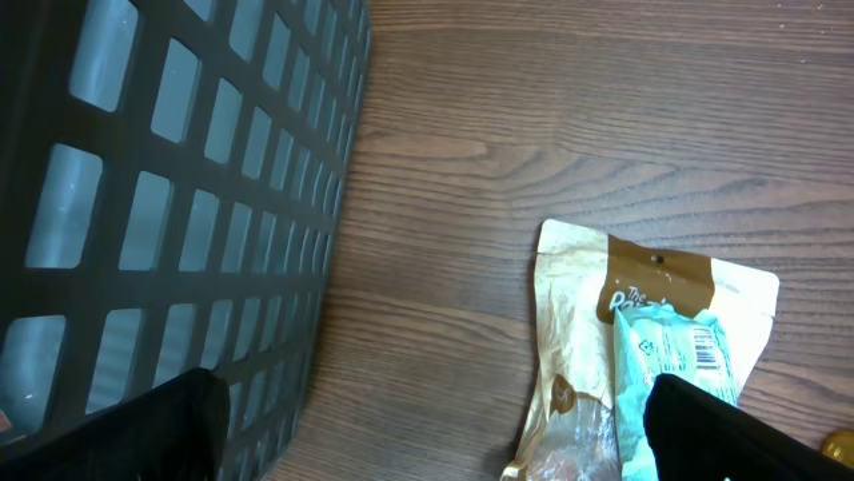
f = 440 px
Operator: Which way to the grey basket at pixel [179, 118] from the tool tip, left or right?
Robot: Left
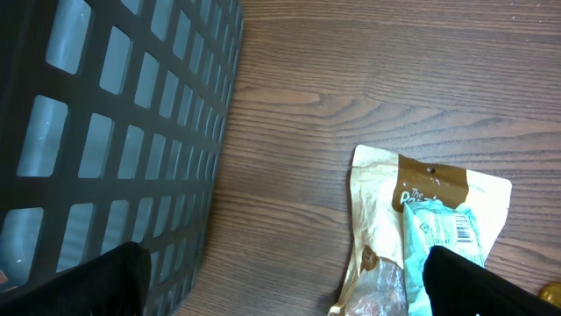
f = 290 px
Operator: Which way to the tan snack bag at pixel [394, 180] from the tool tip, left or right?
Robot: Right
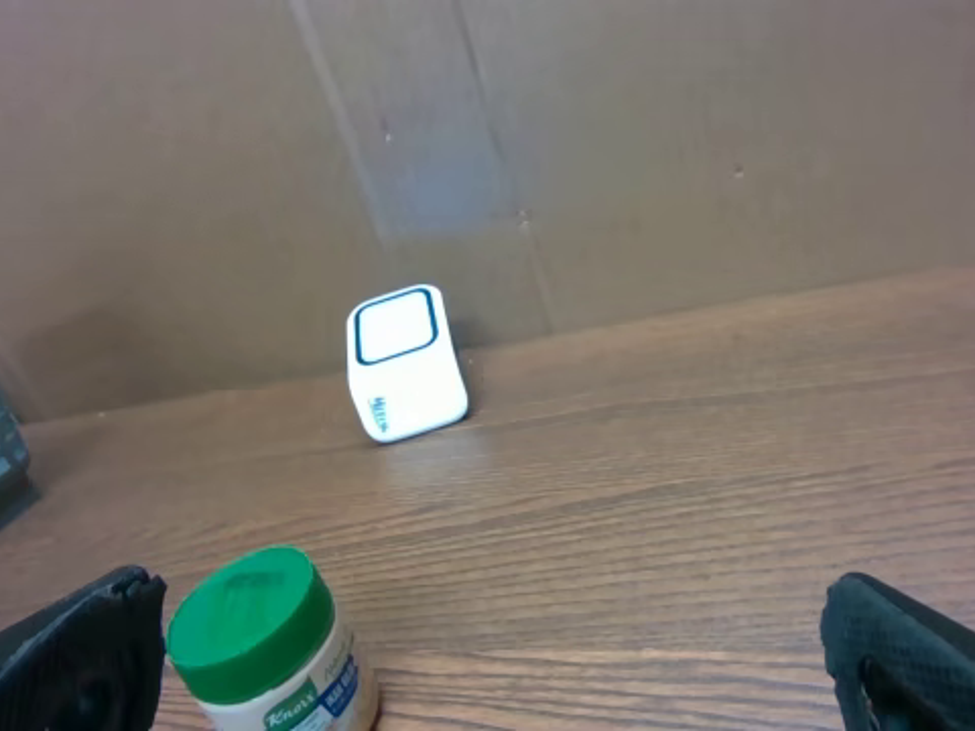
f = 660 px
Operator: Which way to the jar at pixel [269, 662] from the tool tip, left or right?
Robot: Left
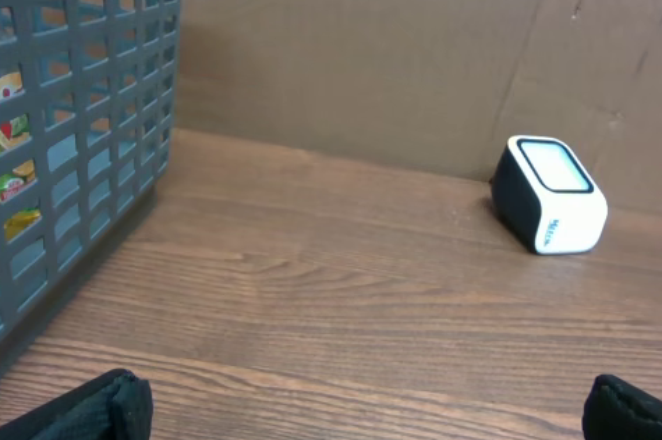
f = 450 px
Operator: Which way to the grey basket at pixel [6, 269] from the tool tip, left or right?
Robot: Left
